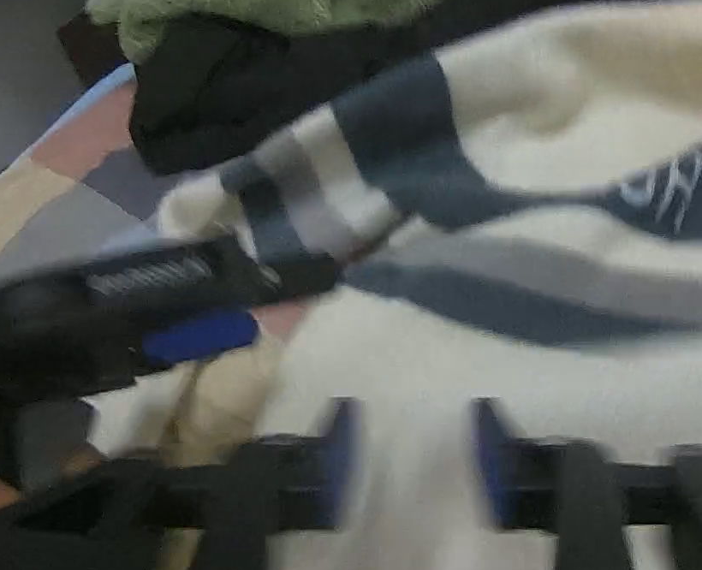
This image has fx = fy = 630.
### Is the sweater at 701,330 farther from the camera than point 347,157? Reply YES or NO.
NO

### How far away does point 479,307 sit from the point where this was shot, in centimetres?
~36.6 centimetres

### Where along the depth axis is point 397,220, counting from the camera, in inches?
~16.9 inches

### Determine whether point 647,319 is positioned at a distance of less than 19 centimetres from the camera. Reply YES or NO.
NO

